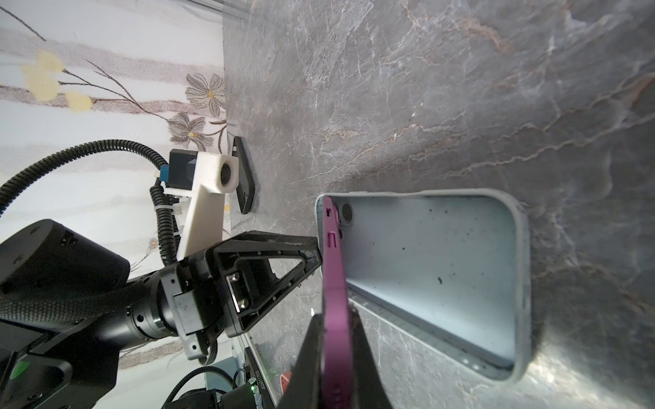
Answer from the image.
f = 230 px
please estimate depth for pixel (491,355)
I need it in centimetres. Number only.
10.6

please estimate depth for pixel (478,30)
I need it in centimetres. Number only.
10.1

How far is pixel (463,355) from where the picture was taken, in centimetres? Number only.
11.4

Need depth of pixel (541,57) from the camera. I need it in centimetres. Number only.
8.4

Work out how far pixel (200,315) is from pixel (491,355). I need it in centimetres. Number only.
17.4

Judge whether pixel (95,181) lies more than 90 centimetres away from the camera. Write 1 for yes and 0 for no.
0

